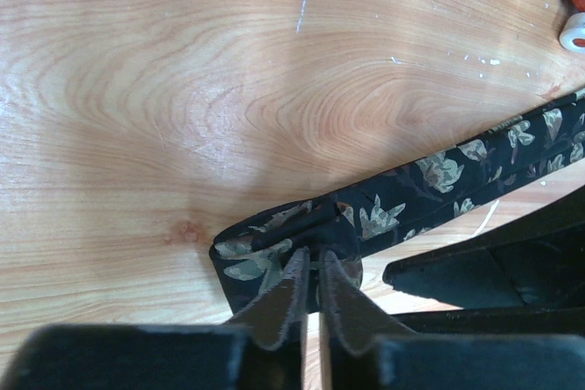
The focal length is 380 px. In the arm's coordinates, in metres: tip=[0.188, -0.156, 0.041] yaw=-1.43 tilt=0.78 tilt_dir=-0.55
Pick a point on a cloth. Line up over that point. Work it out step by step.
Cloth: at (364, 218)
Going straight down, the gripper lands at: (274, 229)
Offset right in the picture ≈ 0.043 m
Offset up in the picture ≈ 0.002 m
Picture right, in the arm's axes = (cos(yaw), sin(yaw)) = (cos(-1.43), sin(-1.43)) = (0.140, -0.990)
Picture up, in the arm's axes = (-sin(yaw), cos(yaw)) = (0.990, 0.140)
Move = offset right × picture right + offset up × picture up = 0.043 × (0.140, -0.990) + 0.002 × (0.990, 0.140) = (0.008, -0.042) m
New position = tip + move = (0.188, -0.156) + (0.008, -0.042) = (0.196, -0.198) m
Length of the move = √(0.008² + (-0.042)²) = 0.043 m
Lined up already (within 0.02 m)? 0.043 ≥ 0.02, so no
